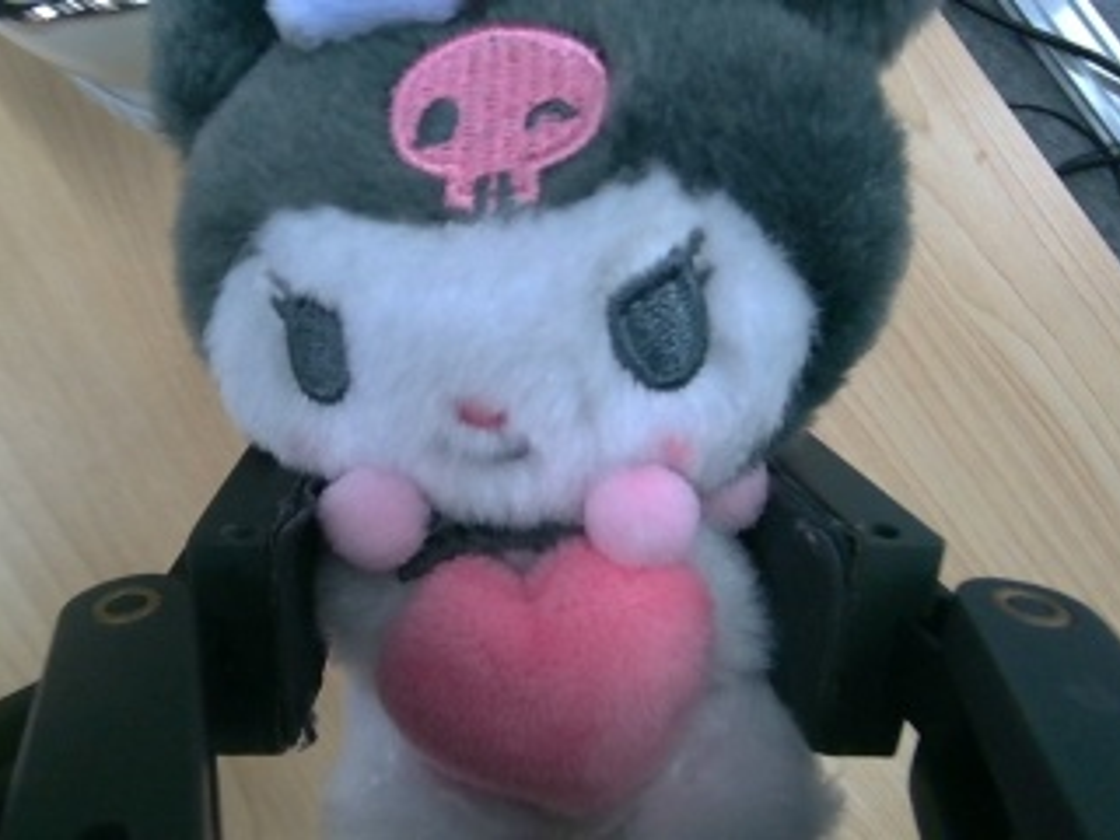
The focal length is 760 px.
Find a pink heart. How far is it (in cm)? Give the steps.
Pixel: (544, 663)
Edges: (395, 622), (687, 707)
Size in the image = √((687 - 395)² + (707 - 622)²) = 304 px
True size ≈ 2.8 cm
Distance from the camera = focal length · true size / size in the image = 760 · 2.8 / 304 = 7.0 cm
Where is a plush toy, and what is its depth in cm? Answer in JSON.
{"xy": [544, 232], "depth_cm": 6.6}
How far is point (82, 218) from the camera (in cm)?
26.2
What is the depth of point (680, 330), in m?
0.067
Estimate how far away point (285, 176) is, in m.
0.069
